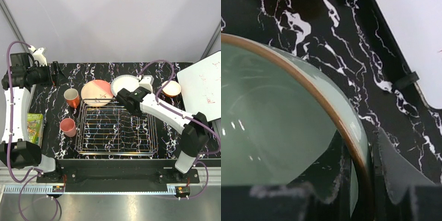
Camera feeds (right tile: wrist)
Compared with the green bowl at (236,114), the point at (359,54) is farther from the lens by 23.4 cm.
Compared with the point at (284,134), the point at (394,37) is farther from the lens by 23.3 cm.
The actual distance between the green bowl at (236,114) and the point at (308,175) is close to 8.6 cm.
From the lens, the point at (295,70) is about 10.4 cm away.
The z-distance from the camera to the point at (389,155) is 10.3 cm.
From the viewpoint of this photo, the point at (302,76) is 10.4 cm away.
